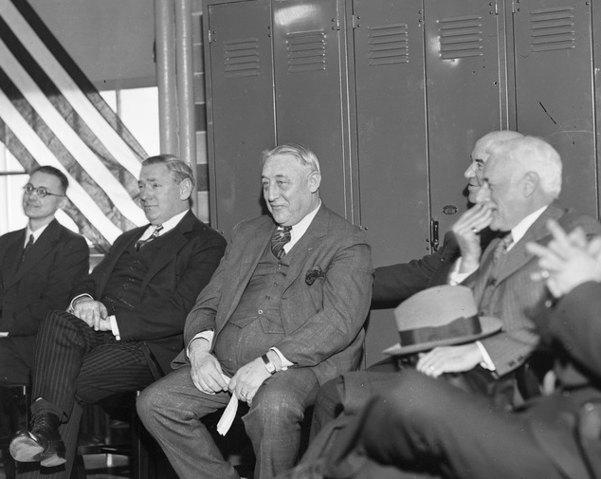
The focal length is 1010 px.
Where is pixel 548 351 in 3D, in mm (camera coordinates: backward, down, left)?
(-3163, 354, -784)

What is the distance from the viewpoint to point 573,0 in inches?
156

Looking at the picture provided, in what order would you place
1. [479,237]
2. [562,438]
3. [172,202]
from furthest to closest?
1. [172,202]
2. [479,237]
3. [562,438]

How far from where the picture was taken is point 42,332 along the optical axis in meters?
4.08

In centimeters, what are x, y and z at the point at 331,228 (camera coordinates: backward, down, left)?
(-389, -4, -12)

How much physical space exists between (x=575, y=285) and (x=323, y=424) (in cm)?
103

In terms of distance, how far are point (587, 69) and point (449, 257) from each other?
0.91m

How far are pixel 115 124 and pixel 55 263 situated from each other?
1.11 meters

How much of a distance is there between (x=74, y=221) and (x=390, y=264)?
6.47ft

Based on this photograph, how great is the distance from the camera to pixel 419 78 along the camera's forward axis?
421 centimetres

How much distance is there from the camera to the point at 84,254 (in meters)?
4.48

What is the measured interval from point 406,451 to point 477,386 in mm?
338

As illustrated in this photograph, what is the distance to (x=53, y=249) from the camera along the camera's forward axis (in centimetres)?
451

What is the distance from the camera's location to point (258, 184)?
4.48 meters

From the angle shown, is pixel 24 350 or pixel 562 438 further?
pixel 24 350

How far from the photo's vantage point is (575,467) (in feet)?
9.67

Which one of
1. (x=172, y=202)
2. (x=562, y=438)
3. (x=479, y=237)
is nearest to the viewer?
(x=562, y=438)

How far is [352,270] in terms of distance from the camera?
12.4 feet

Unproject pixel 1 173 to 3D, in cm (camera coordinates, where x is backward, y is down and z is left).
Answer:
(-552, -36, 162)

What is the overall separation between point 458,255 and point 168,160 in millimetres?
1387

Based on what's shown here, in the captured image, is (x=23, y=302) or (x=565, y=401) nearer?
(x=565, y=401)

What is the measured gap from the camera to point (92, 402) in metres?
4.06

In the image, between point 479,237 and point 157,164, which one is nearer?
point 479,237
